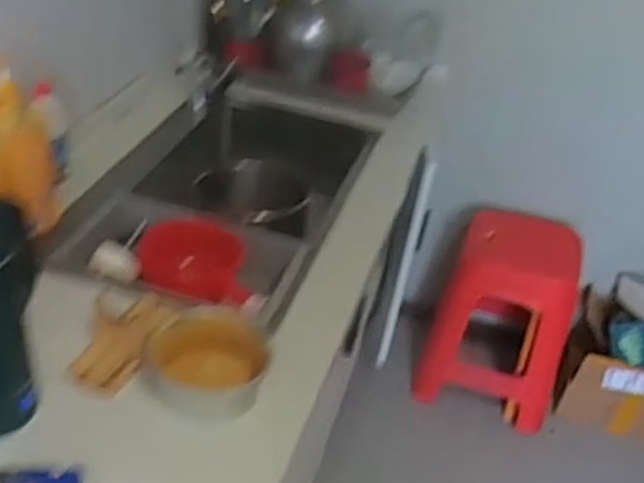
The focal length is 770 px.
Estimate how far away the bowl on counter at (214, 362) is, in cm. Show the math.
Edge pixels: (143, 362), (269, 362)
Actual size ≈ 17.4 cm
Size in the image = 269 − 143 = 126 px
Distance = focal length × actual size ÷ size in the image = 770 × 17.4 ÷ 126 = 106.3 cm
